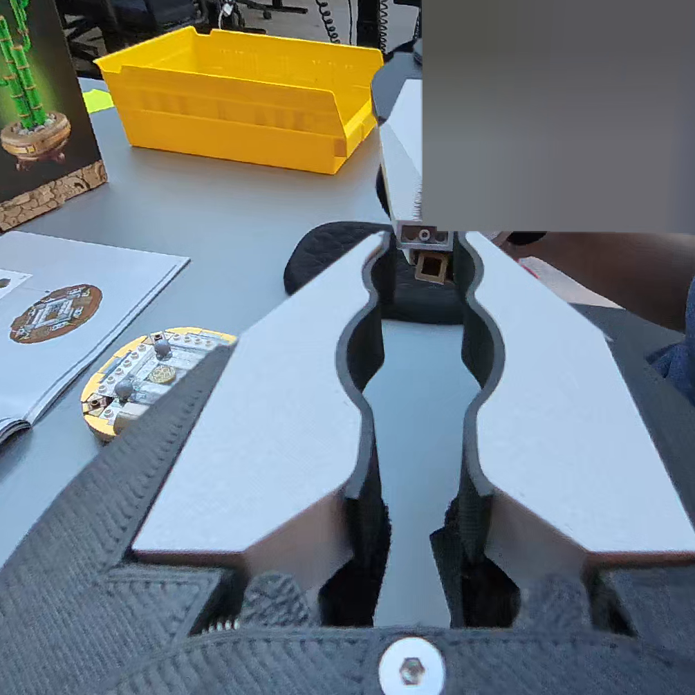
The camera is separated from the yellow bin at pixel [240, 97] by 62.0 cm.
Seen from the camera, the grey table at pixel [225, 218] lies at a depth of 58.0 cm.
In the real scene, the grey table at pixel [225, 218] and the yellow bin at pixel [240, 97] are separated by 15.4 cm, point to point.
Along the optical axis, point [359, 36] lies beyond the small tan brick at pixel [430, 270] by 161.8 cm.
